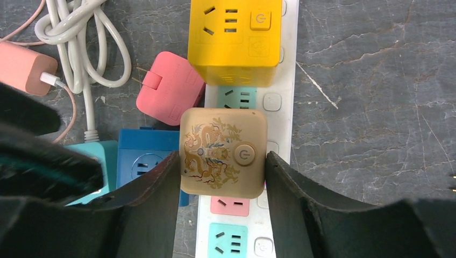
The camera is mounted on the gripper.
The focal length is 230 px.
From the camera's viewpoint, should the pink plug located at (x=169, y=97) be moved left or right to close the sideways gap to the white power strip located at (x=279, y=102)?
Options: right | left
right
From the camera's view, to catch the pink plug located at (x=169, y=97) before it topples sideways into the white power strip located at (x=279, y=102), put the support on its left or right side?
Options: right | left
right
